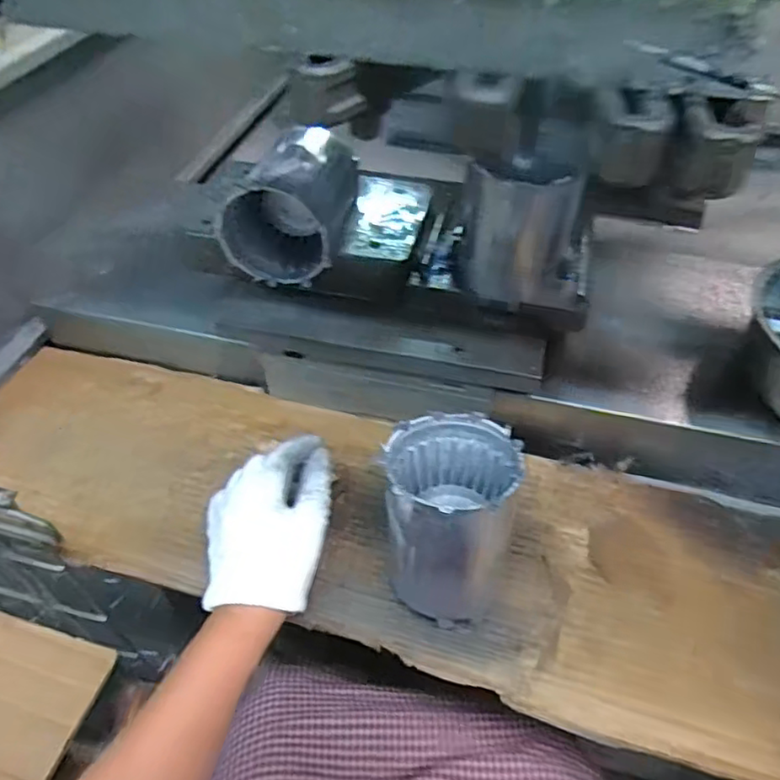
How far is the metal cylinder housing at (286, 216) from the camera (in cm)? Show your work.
Edges: (352, 149), (239, 271)
True size ≈ 14.5 cm
Size in the image = sqrt((352 - 239)^2 + (271 - 149)^2) = 166 px
Focal length ≈ 620 px
Depth = focal length * true size / size in the image = 620 * 14.5 / 166 = 54.2 cm
